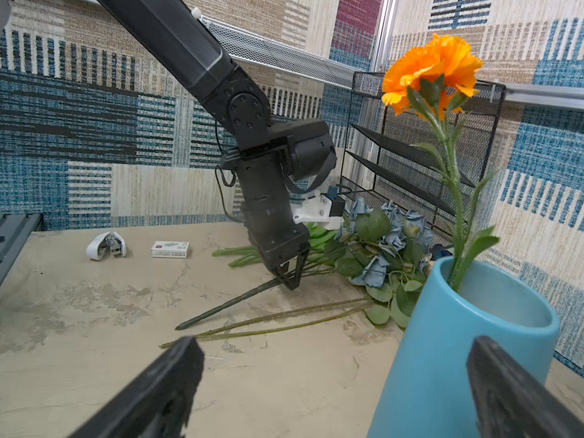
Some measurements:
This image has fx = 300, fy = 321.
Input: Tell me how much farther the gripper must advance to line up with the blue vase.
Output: ~1.4 inches
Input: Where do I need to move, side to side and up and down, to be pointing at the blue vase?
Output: Right 2.1 inches; down 4.1 inches
